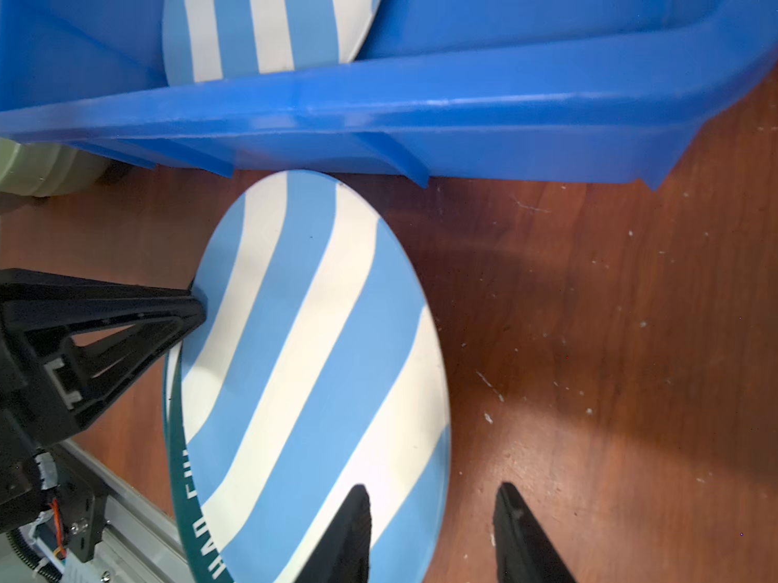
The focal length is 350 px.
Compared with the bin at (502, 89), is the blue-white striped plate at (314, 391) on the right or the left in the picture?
Left.
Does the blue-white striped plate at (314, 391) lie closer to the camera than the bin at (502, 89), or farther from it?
Farther.
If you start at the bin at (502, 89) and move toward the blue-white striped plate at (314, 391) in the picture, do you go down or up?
Down.
